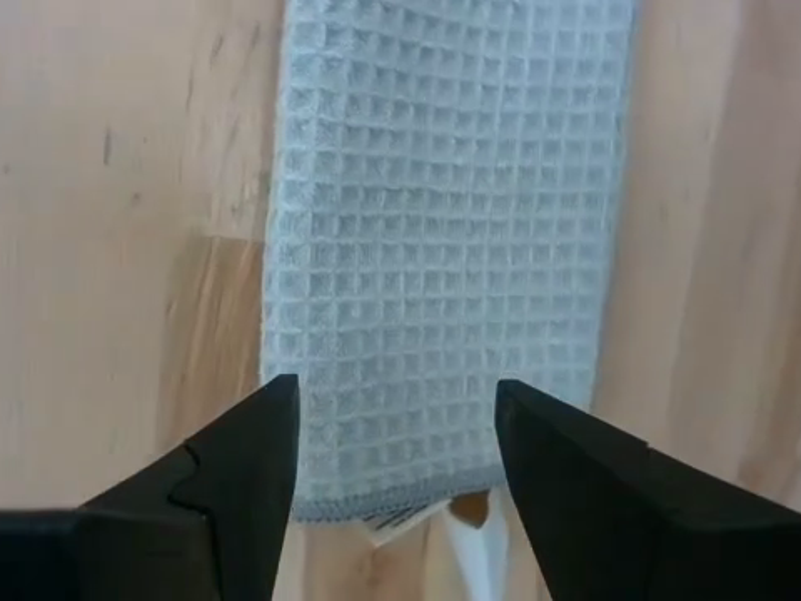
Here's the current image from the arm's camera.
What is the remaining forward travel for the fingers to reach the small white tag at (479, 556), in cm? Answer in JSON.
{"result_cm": 4.5}
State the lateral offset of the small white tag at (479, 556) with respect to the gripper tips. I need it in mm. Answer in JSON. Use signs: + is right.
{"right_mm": 33}
